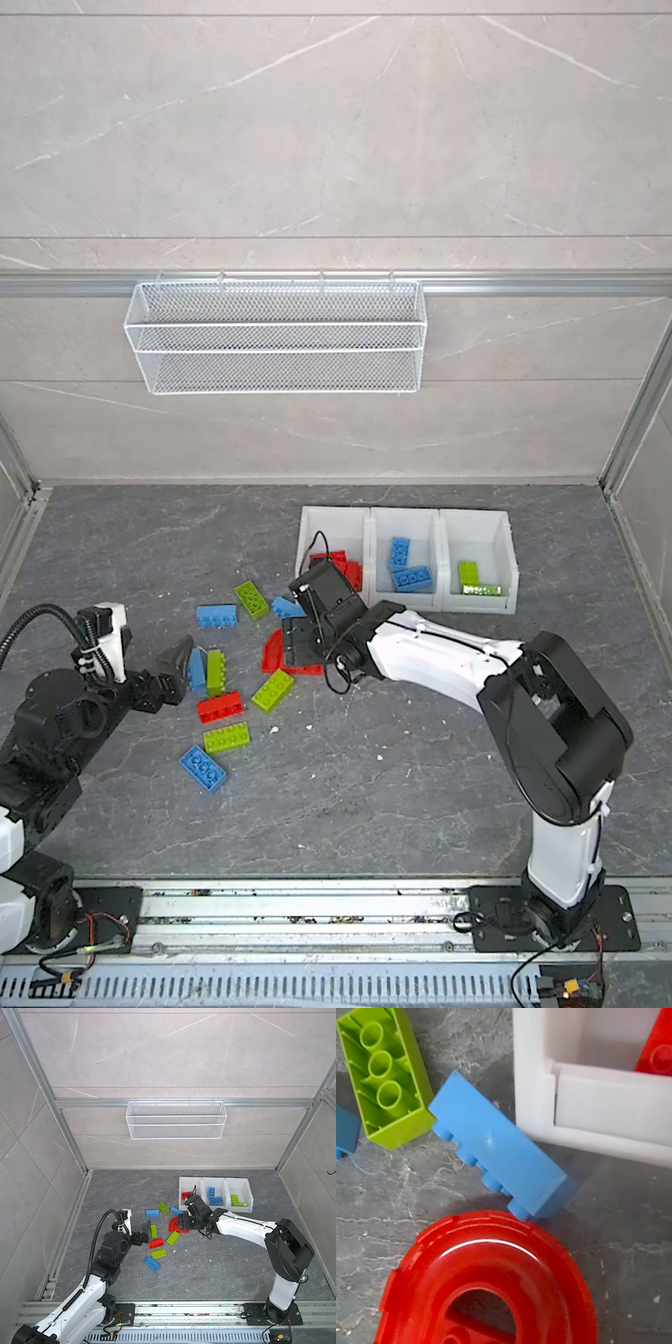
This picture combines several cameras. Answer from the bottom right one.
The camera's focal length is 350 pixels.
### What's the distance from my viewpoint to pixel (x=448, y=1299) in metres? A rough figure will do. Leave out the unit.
0.15

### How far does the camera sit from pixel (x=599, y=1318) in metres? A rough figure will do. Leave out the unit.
0.15

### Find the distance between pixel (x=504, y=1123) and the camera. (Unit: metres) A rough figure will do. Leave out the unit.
0.14

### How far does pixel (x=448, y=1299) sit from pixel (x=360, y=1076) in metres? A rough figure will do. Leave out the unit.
0.11

